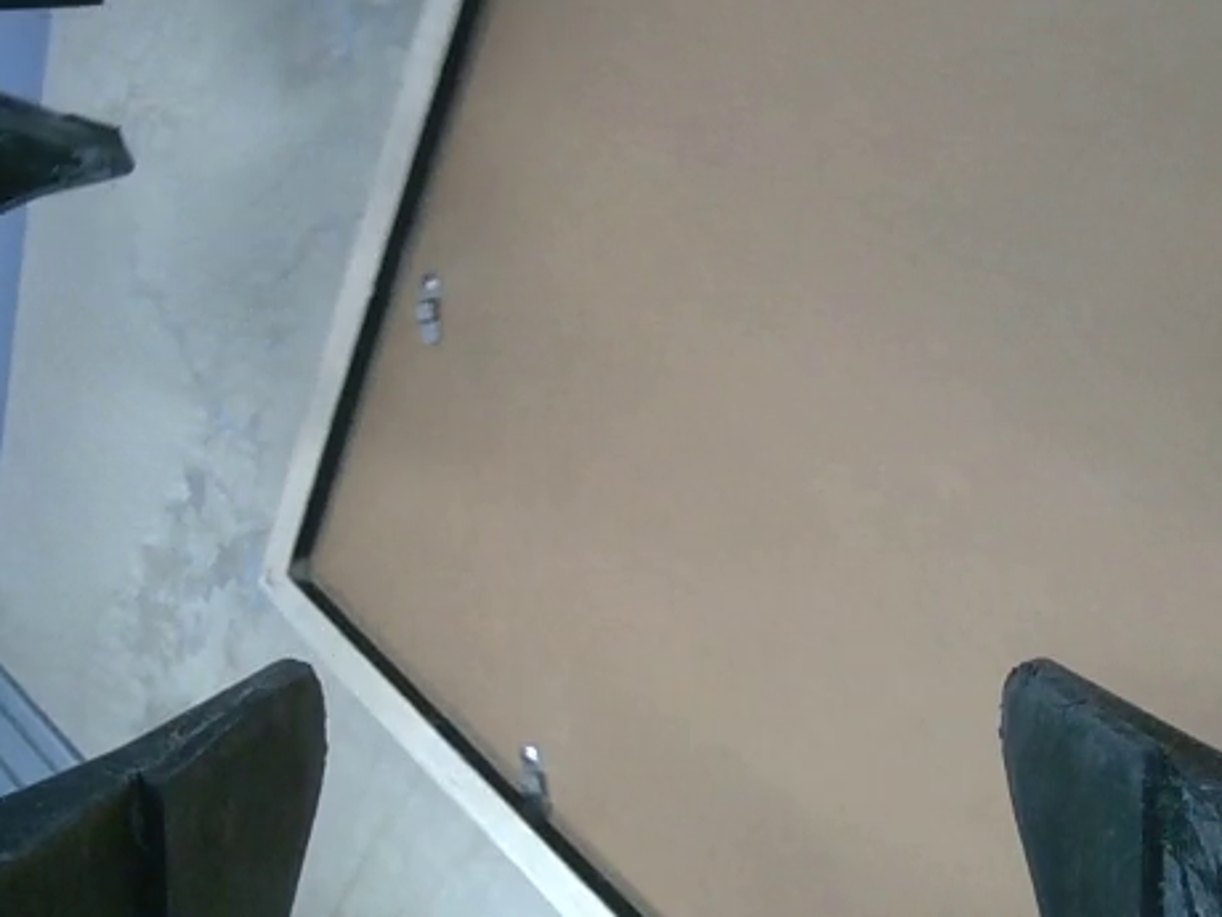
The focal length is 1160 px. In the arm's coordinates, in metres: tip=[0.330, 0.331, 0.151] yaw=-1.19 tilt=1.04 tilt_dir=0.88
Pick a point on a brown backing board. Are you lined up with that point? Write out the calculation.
Brown backing board: at (1111, 293)
Spot straight below the gripper: (1050, 616)
Gap right in the image ≈ 0.013 m
Gap up in the image ≈ 0.068 m
Image right, in the arm's axes = (cos(yaw), sin(yaw)) = (cos(-1.19), sin(-1.19)) = (0.372, -0.928)
Image up, in the arm's axes = (-sin(yaw), cos(yaw)) = (0.928, 0.372)
Move = gap right · image right + gap up · image up = 0.013 · (0.372, -0.928) + 0.068 · (0.928, 0.372) = (0.068, 0.013) m
Goal = tip + move = (0.330, 0.331) + (0.068, 0.013) = (0.398, 0.344) m
Length of the move = √(0.068² + 0.013²) = 0.069 m
Lined up (within 0.02 m)? 0.069 ≥ 0.02, so no
